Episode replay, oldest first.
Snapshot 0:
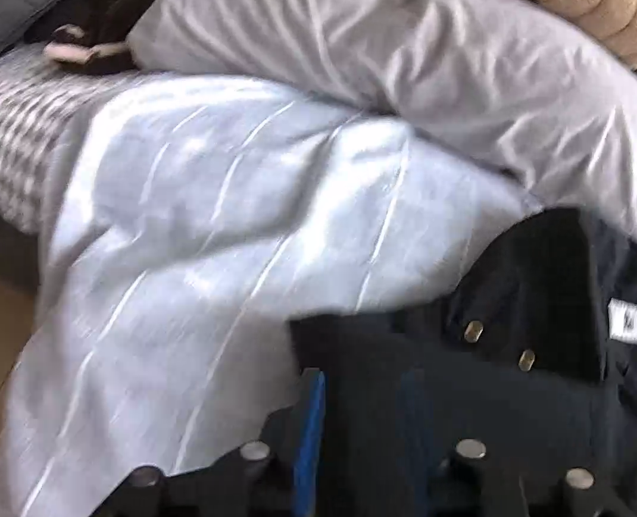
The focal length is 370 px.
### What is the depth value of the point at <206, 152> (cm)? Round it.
29

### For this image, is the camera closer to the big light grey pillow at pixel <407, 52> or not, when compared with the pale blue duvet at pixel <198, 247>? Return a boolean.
False

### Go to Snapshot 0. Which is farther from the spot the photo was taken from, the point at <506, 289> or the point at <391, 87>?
point at <391, 87>

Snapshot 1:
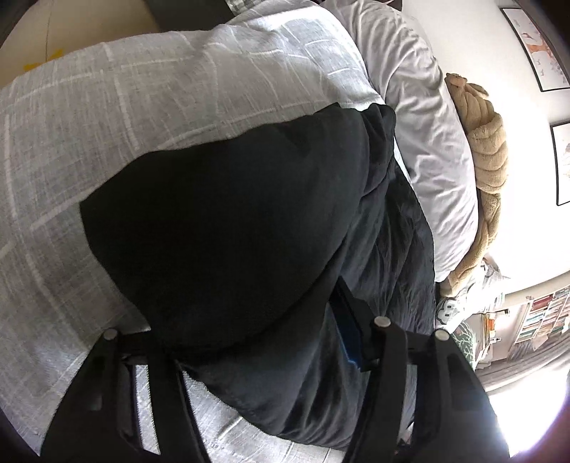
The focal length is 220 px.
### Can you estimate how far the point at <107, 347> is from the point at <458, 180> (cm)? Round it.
61

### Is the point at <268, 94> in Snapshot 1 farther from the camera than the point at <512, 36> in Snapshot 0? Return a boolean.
False

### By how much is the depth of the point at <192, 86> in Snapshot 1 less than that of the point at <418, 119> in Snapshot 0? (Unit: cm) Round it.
26

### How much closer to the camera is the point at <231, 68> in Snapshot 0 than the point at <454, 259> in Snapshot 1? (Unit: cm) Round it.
8

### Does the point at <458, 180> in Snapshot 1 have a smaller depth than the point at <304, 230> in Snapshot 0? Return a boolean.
False

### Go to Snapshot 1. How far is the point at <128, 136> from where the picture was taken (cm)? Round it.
8

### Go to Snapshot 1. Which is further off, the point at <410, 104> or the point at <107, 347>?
point at <410, 104>

